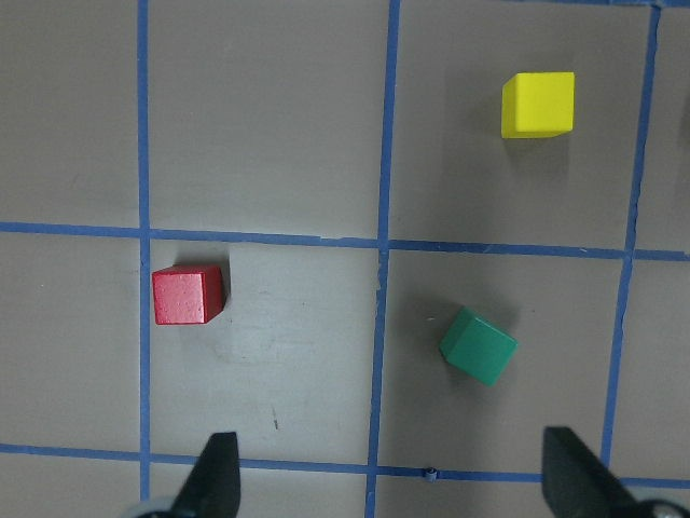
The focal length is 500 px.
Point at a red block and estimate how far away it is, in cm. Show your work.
Location: (188, 291)
Edges: (153, 295), (222, 295)
Span in the image = 222 − 153 = 69 px
True span ≈ 6.6 cm
Distance from the camera = focal length × true span ÷ span in the image = 500 × 6.6 ÷ 69 = 47.8 cm
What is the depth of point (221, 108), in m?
0.480
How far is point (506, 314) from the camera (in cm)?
50.2
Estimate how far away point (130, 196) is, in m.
0.492
